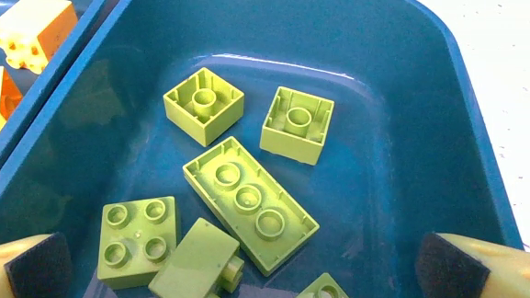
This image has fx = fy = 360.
- What advance is still needed to bring the fingertips level with the light green brick at <294, 133>, in centimeters?
- Looks like 9.6 cm.
- Distance from the jaw tips to the yellow brick at <32, 28> along the approach axis, in centimeters?
- I'd say 14.5 cm.
- Gripper pointing at the light green lego at <259, 212> with under 2 cm of offset from its axis?
- no
- Could you estimate how far the light green lego at <259, 212> is from the camera, in centimeters?
- Roughly 16.7 cm.
- Please state the horizontal and vertical adjustment that aligns the gripper's axis with the yellow brick at <32, 28>. Answer in centimeters.
- The offset is 12.4 cm to the left and 2.7 cm up.
